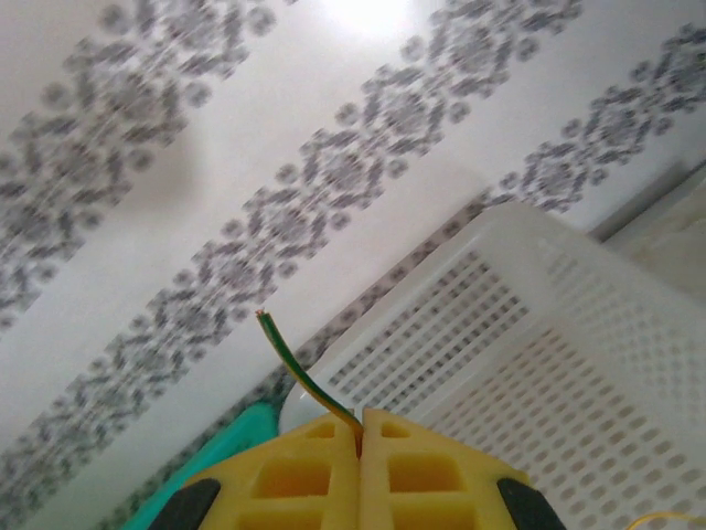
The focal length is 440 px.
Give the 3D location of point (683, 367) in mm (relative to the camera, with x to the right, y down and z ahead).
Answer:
(171, 51, 223)

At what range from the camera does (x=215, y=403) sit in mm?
423

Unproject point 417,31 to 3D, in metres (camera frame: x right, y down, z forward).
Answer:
(0.041, -0.153, 0.277)

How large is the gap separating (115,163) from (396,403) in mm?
292

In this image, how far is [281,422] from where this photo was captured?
0.36 meters

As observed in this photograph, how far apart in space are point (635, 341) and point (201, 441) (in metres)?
0.40

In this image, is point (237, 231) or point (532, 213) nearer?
point (532, 213)

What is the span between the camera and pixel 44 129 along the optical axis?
268 mm

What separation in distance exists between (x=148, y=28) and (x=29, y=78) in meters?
0.08

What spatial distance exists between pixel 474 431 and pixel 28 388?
1.248 ft

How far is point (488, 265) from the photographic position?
1.138 ft

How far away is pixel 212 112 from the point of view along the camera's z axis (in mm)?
281

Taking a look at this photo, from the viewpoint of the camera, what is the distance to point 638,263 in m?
0.35

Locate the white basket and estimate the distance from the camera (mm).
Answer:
[530, 320], 367 mm

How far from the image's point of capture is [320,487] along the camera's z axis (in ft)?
0.24

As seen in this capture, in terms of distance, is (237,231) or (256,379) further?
(256,379)

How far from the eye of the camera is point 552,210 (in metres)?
0.37

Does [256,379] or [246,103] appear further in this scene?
[256,379]
